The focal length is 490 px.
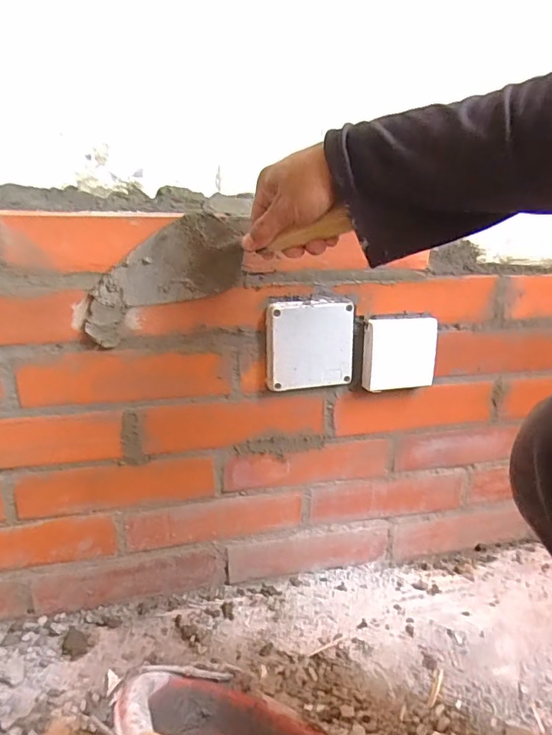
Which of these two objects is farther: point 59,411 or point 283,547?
point 283,547

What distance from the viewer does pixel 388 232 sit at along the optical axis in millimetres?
413

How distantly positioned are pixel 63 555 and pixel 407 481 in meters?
0.46

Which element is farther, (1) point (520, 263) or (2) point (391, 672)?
(1) point (520, 263)

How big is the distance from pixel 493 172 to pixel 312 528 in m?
0.50

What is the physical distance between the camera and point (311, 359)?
1.908 feet

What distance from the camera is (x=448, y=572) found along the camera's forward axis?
698mm

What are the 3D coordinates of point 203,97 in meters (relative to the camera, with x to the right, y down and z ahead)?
(-0.068, -0.251, 0.456)

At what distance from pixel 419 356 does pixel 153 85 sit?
0.41 metres

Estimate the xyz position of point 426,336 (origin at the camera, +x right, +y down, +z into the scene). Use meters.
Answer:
(0.188, -0.039, 0.612)

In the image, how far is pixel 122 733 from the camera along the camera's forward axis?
24.0cm

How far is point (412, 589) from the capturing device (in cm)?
66.7

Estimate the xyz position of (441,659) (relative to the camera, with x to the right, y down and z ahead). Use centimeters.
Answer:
(19.0, 33.5, 56.2)

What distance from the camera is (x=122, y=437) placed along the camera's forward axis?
561 mm

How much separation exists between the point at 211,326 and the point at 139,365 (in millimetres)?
91

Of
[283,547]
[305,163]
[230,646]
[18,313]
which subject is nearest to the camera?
[305,163]

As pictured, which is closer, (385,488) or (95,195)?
(95,195)

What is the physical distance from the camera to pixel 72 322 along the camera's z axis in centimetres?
51.2

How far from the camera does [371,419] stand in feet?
2.07

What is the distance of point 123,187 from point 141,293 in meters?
0.11

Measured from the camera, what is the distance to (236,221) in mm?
523

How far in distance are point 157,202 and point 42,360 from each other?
0.682 ft

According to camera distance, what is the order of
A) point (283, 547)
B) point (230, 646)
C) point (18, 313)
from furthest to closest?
point (283, 547)
point (230, 646)
point (18, 313)
